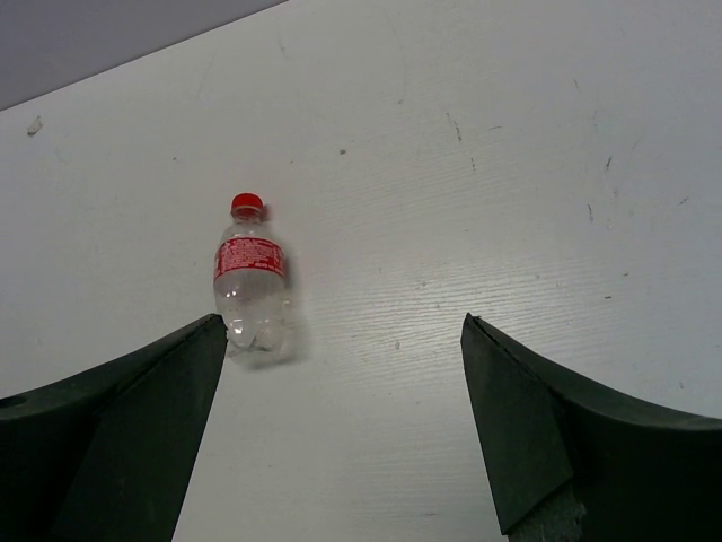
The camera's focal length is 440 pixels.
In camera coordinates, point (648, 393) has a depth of 305 millimeters.
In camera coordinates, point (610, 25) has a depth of 380 millimeters.
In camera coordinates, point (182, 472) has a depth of 115 millimeters.
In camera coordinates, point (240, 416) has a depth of 398 millimeters.
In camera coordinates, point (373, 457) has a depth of 353 millimeters.
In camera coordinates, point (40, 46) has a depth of 540 millimeters.
